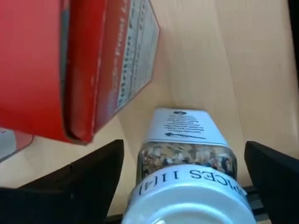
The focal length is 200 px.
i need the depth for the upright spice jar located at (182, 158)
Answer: 3.1 in
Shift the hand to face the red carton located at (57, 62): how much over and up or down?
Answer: left by 1.1 in, then up by 2.0 in
